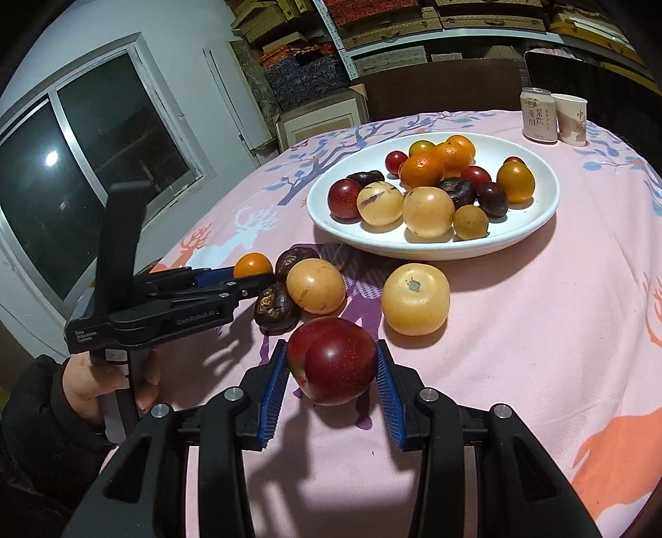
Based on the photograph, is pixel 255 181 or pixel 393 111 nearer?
pixel 255 181

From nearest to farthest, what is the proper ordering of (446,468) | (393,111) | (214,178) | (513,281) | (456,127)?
(446,468)
(513,281)
(456,127)
(393,111)
(214,178)

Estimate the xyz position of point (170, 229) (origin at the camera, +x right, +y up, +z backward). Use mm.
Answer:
(-848, 275, -1117)

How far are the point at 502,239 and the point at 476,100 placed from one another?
123.6cm

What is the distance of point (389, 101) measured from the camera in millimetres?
1048

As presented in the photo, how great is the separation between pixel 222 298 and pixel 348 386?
97mm

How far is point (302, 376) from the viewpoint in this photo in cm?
10.1

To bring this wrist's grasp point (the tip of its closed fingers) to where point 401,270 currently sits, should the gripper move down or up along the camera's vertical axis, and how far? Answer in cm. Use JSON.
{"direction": "up", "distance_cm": 4.3}

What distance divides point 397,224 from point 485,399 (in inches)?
6.15

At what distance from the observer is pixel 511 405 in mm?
91

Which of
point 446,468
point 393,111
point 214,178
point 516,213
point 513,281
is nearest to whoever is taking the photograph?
point 446,468

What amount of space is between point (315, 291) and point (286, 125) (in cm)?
159.1

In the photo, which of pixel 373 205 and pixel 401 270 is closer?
pixel 401 270

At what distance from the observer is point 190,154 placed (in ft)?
3.819

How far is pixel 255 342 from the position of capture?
0.624 ft

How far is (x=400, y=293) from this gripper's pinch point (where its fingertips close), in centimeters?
4.8

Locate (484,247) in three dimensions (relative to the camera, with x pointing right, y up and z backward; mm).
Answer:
(89, 20, -130)

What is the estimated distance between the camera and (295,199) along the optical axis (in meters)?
0.361

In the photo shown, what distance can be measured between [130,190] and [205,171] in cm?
141.3

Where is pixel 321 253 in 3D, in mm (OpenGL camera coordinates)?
(-11, 27, -239)

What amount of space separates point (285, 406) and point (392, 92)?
4.584 ft

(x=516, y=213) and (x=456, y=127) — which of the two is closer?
(x=516, y=213)

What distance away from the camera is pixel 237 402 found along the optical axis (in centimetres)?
7.0

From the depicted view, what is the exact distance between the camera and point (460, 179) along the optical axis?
0.622 ft

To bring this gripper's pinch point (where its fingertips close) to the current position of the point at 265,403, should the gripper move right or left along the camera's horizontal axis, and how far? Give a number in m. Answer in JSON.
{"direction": "left", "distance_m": 0.023}

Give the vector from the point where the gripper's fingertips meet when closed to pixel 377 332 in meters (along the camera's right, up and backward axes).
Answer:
(0.027, 0.004, -0.030)

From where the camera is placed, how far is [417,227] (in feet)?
0.575
